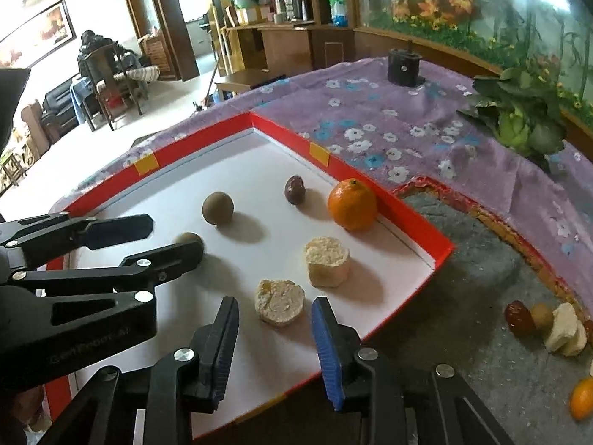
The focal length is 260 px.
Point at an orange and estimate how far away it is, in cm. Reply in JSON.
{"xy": [352, 203], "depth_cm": 16.1}
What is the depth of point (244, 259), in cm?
17.4
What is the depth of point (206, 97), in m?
1.957
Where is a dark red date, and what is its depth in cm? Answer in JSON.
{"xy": [295, 188], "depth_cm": 19.3}
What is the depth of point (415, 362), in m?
0.118
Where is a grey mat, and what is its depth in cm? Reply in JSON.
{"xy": [480, 277], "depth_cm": 13.7}
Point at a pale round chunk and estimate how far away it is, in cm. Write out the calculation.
Position in the image: (280, 303)
Edge pixels: (254, 303), (304, 303)
Size in pixels = 304 - 254 = 50 px
Real size ≈ 2.7 cm
Depth = focal length * real size / size in pixels = 260 * 2.7 / 50 = 14.0 cm
